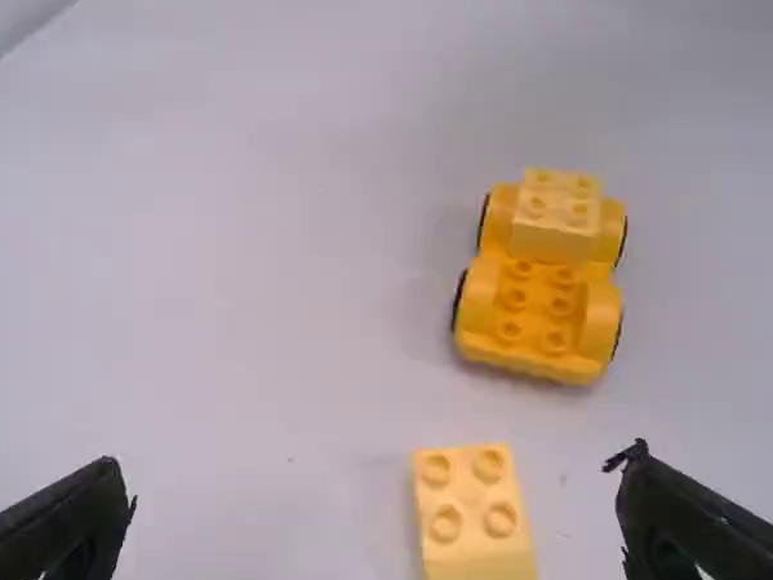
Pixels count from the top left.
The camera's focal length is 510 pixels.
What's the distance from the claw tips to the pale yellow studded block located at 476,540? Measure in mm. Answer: 62 millimetres
